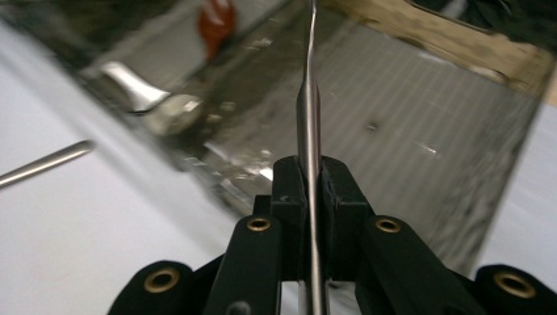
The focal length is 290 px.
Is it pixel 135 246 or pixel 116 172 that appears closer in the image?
pixel 135 246

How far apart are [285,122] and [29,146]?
0.724ft

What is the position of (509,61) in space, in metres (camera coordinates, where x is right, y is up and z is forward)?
(0.204, 0.086, 0.251)

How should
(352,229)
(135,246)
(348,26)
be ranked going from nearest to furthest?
(352,229)
(135,246)
(348,26)

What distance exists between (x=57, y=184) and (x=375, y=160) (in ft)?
0.82

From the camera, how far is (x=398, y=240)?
0.06 metres

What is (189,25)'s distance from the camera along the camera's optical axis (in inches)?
12.28

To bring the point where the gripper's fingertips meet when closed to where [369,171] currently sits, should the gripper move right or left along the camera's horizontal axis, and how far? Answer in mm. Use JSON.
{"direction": "right", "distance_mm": 62}

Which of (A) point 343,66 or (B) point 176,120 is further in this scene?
(A) point 343,66

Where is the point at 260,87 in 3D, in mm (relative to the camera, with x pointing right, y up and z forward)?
(-16, 65, 263)

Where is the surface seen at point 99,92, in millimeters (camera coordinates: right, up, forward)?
(-164, 60, 260)

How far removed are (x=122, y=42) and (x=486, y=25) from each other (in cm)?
35.2

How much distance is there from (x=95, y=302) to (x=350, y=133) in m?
0.22

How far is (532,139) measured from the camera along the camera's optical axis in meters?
0.23

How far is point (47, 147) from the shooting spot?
241 mm

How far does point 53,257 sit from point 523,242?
1.056 ft

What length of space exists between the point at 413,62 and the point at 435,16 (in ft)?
0.14

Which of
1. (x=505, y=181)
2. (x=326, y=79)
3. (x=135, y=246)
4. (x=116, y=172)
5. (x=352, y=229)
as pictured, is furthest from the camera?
(x=326, y=79)

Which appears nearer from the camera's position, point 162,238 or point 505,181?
point 505,181

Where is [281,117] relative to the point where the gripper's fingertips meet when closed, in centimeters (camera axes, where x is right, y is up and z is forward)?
(-0.6, 4.1, 13.5)

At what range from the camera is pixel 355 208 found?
0.238ft

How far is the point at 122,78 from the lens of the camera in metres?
0.26

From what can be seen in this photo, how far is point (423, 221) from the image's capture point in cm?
19.9

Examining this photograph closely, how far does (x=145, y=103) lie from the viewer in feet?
0.80

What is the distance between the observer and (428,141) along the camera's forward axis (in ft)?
0.76

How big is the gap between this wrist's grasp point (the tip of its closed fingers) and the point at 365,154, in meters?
0.13

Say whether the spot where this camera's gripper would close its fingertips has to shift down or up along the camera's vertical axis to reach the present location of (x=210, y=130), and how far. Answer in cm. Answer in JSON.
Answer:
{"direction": "up", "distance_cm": 2.9}
